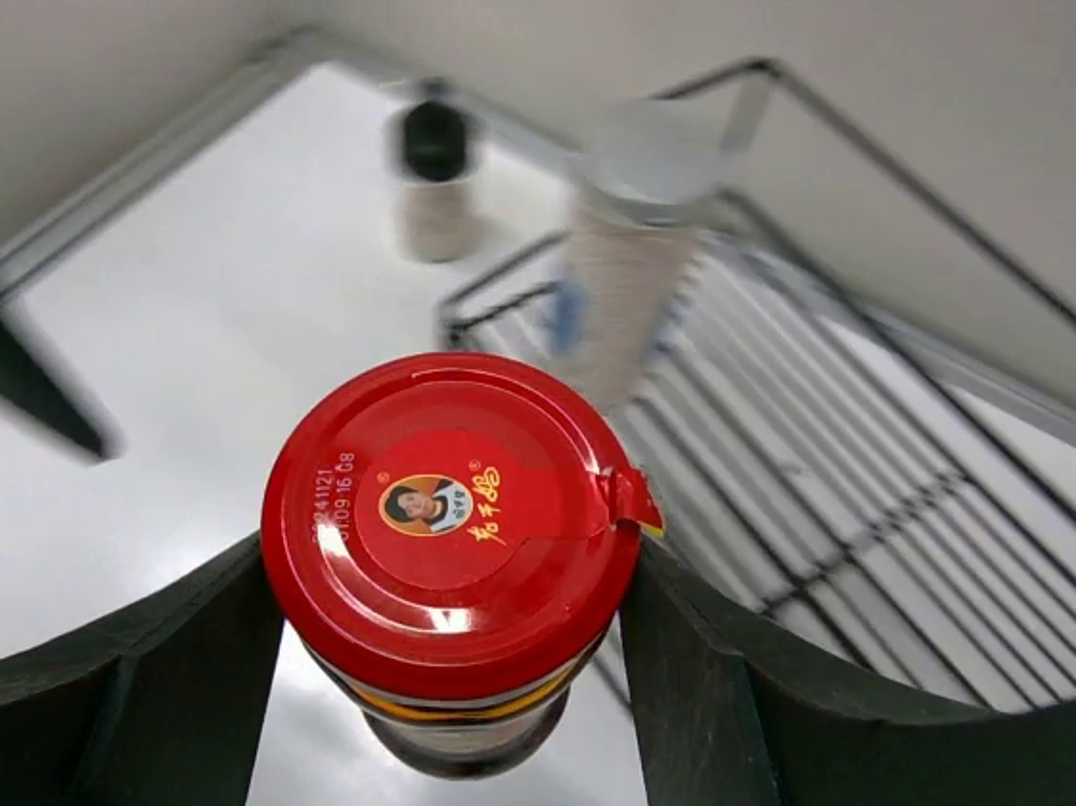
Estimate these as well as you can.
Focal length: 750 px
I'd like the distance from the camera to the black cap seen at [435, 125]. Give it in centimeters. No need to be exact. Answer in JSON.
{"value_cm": 53}
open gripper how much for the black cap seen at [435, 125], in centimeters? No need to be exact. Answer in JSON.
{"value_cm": 5}
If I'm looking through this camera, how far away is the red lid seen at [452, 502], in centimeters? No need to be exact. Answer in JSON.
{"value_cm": 13}
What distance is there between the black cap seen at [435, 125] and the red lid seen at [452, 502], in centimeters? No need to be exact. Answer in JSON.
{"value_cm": 47}
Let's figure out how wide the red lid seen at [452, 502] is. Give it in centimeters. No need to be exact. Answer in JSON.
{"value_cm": 6}
